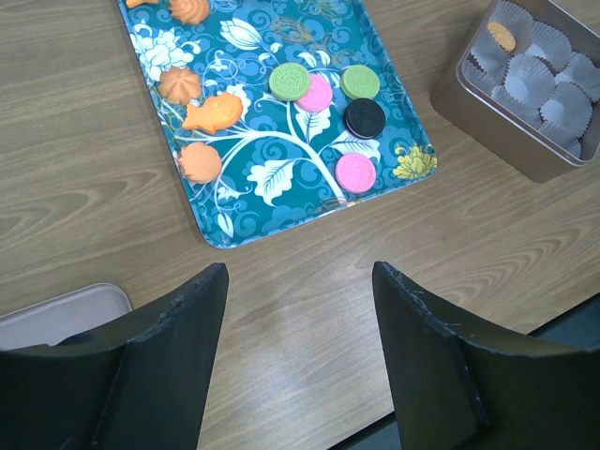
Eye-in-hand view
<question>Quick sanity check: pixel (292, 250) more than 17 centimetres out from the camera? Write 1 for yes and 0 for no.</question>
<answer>1</answer>
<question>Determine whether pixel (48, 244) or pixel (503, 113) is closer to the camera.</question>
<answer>pixel (48, 244)</answer>
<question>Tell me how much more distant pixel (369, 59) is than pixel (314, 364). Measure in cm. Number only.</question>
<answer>9.0</answer>
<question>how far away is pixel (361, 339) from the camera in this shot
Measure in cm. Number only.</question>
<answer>35.4</answer>
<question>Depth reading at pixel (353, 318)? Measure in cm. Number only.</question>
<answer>35.8</answer>
